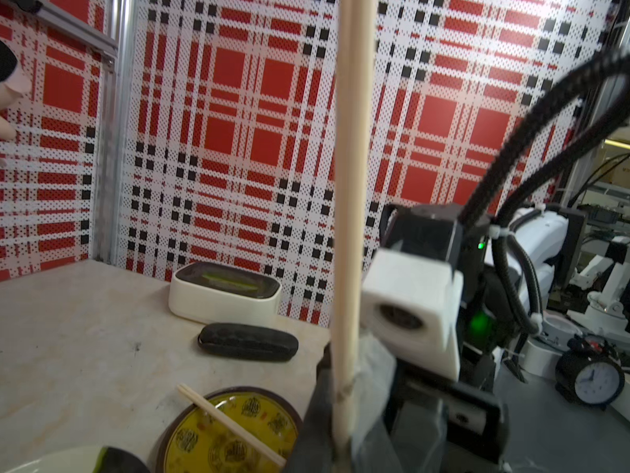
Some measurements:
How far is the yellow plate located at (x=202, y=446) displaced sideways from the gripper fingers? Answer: 5.8 in left
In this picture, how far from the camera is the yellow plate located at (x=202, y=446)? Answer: 11.3 in
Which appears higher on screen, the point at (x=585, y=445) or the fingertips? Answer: The fingertips
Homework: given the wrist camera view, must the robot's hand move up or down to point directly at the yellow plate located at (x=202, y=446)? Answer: Down
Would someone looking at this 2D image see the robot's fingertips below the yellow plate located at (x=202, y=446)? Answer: No
